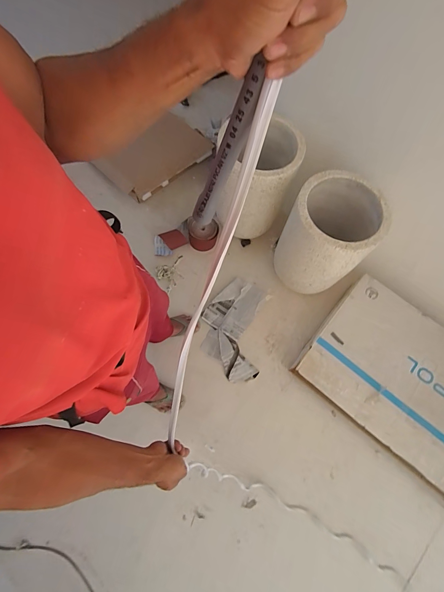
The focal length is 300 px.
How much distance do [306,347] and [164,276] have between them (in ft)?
2.444

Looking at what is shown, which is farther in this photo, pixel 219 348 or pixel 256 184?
pixel 219 348

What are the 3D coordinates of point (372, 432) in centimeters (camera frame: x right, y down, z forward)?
(61.5, 55.7, 123.3)

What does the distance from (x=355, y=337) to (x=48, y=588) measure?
4.900 feet

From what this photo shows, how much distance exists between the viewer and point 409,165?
3.889 feet

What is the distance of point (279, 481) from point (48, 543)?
35.45 inches

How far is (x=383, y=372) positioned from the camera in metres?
1.291

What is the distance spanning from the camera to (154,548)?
1190mm

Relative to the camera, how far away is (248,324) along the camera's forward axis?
1408mm

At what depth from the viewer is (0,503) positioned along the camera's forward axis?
0.346 meters

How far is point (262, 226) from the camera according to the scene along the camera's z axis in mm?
1438

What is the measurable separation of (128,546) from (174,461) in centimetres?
95.3

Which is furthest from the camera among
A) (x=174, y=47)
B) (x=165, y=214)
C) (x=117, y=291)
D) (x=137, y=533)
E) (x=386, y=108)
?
(x=165, y=214)

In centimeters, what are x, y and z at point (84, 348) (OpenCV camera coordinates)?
(-15.4, 5.8, 33.8)

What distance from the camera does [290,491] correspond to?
3.926 feet

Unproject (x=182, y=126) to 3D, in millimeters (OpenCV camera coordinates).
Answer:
(-222, -963, 1717)

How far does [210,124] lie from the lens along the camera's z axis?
1.929 metres

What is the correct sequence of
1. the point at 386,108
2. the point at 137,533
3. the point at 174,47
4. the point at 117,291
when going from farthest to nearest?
1. the point at 137,533
2. the point at 386,108
3. the point at 117,291
4. the point at 174,47

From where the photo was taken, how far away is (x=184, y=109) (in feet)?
6.359

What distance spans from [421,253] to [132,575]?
1.738 metres

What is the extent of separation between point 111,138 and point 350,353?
50.18 inches

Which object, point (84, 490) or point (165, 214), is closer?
point (84, 490)

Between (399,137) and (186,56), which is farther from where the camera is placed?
(399,137)
